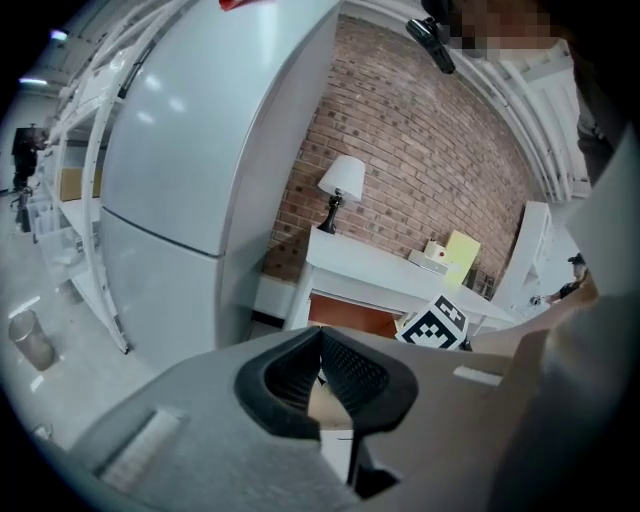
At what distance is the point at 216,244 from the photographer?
246 mm

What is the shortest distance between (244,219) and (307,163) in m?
0.58

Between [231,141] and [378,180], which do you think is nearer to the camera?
[231,141]

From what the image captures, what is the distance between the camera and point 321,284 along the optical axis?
35.2 centimetres

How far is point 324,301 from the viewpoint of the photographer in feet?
1.27

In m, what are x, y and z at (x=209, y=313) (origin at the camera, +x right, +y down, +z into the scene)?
(-0.257, 0.137, 0.291)

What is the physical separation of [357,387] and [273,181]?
1.828ft

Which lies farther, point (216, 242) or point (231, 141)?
point (216, 242)

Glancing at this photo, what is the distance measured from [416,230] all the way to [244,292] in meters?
1.04

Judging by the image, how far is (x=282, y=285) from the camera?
0.91m

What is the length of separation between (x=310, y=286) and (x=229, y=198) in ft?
0.82

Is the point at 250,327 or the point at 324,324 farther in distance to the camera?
the point at 250,327

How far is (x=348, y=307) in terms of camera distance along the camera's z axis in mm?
399

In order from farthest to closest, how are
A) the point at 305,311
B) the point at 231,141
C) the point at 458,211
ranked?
the point at 458,211 → the point at 305,311 → the point at 231,141

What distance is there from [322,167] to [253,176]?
56.7 cm

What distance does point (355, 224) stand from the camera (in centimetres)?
85.7

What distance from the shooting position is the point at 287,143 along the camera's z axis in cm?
44.4

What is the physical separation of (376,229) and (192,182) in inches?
34.44

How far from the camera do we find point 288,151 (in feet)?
1.64

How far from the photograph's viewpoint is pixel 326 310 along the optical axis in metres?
0.41

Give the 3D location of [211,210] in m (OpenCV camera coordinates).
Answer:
(-0.190, -0.077, 0.225)

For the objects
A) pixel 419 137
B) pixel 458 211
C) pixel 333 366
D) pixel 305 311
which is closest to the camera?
pixel 333 366

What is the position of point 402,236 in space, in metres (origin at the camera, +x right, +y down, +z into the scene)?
(0.525, -0.116, 0.893)
